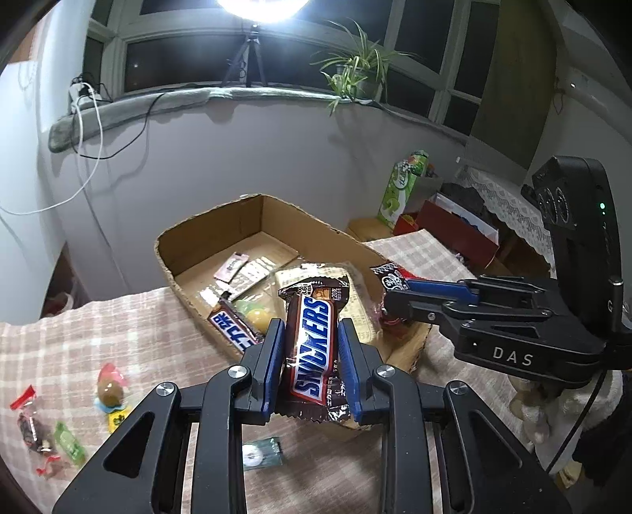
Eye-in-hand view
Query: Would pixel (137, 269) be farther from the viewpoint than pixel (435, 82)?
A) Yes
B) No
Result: B
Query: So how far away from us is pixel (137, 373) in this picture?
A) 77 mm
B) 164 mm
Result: B
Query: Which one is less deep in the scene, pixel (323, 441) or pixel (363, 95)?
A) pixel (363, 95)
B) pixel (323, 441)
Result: B
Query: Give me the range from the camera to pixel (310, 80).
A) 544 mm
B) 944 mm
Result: A
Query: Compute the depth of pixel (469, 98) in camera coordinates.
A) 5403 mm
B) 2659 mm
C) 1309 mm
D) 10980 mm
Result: C
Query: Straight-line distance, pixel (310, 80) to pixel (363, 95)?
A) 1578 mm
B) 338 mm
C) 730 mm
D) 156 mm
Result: D
